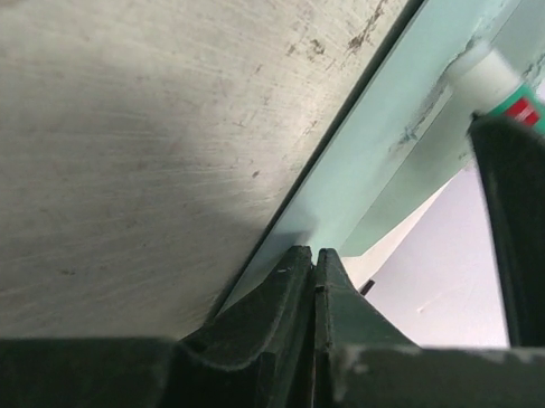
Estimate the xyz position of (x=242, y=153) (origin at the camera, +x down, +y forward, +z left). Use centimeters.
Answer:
(-0.8, 7.7, 0.4)

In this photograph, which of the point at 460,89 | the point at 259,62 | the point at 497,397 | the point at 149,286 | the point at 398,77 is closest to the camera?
the point at 497,397

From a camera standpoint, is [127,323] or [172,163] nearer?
[172,163]

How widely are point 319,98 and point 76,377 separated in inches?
2.52

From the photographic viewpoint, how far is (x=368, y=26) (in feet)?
0.264

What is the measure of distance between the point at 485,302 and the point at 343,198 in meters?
0.697

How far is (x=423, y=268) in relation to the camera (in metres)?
0.788

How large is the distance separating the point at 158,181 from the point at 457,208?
756 mm

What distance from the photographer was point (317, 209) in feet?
0.452

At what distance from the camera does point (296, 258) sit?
5.11 inches

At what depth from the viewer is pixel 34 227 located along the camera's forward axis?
51 mm

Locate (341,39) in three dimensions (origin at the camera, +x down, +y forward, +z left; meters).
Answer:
(-0.026, 0.076, -0.011)

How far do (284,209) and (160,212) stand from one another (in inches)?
2.00

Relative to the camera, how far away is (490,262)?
29.13 inches

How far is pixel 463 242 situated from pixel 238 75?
76.5 cm

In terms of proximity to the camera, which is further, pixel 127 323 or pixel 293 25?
pixel 127 323

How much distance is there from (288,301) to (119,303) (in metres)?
0.033

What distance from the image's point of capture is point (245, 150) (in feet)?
0.253

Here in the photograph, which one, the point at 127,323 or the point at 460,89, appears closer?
the point at 127,323

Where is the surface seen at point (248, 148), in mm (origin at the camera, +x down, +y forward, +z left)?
(-9, 78, 3)

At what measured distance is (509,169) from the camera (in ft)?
0.448

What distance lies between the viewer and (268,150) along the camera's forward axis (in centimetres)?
8.4

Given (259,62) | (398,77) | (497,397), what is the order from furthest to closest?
(398,77), (259,62), (497,397)
